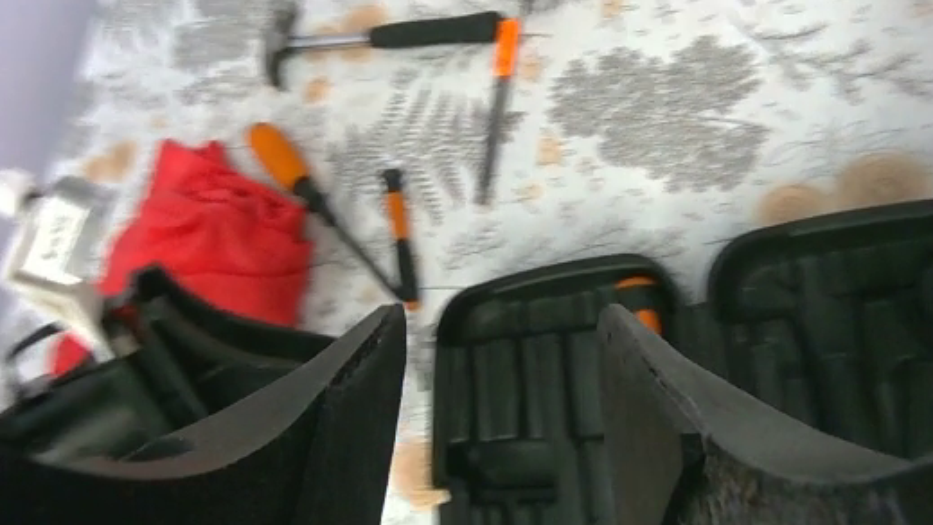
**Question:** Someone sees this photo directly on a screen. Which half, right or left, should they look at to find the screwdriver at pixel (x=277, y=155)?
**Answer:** left

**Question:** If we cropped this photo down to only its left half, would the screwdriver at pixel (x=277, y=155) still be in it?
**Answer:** yes

